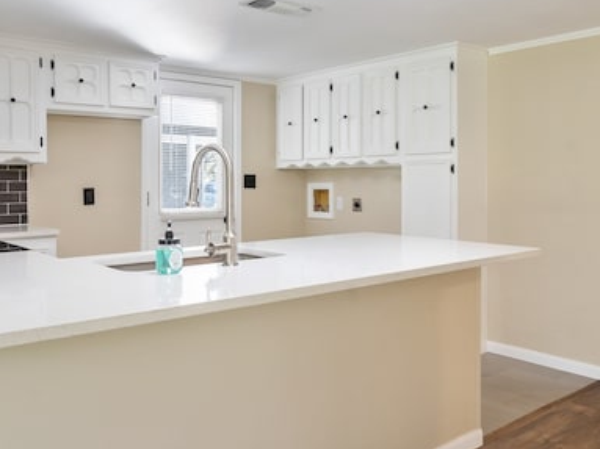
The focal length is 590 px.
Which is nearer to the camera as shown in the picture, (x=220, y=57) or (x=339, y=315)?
(x=339, y=315)

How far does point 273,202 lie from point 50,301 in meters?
4.01

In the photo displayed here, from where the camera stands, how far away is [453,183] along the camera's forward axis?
3993mm

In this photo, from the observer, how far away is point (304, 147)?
515cm

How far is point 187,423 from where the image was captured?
1850 mm

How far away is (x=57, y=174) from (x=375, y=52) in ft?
8.16

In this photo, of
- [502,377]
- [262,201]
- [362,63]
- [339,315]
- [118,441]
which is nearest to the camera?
[118,441]

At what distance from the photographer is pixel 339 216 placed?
5.33m

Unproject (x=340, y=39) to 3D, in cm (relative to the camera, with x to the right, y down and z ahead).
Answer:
(27, -124, 384)

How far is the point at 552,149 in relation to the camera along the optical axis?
3.83 m

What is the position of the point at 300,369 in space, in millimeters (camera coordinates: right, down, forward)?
(1, 515, 2126)

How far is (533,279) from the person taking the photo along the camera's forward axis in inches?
159

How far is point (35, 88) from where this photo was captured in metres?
3.88

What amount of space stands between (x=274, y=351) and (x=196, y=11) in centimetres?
201

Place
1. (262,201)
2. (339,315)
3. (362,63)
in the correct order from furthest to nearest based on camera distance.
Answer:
(262,201) → (362,63) → (339,315)

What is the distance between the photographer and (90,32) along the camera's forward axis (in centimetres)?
361

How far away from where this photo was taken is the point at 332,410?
2243mm

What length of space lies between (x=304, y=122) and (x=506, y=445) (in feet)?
10.4

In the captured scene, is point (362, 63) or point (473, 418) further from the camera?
point (362, 63)

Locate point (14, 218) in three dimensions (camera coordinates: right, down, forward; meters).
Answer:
(-1.99, -0.05, 4.14)

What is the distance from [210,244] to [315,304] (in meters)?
0.44

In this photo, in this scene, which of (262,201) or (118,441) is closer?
(118,441)

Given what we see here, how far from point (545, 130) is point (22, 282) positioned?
331 centimetres
